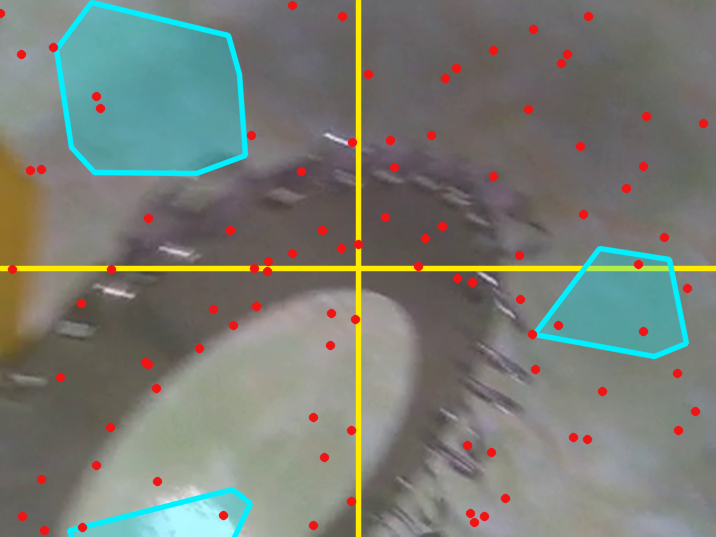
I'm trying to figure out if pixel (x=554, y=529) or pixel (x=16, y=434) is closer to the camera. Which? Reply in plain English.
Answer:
I'd say pixel (x=16, y=434).
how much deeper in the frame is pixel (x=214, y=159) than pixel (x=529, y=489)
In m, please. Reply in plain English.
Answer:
That's about 0.082 meters.
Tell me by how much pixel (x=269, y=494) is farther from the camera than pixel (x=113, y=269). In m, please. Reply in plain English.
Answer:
Approximately 0.161 meters.
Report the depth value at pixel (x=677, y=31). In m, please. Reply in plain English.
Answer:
Depth: 0.282 meters.
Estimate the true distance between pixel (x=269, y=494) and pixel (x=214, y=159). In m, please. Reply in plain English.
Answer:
0.131 meters or so.
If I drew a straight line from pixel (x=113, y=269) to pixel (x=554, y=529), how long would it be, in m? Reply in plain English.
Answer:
I'd say 0.172 meters.
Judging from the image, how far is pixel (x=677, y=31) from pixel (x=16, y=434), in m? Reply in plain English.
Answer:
Roughly 0.244 meters in a straight line.
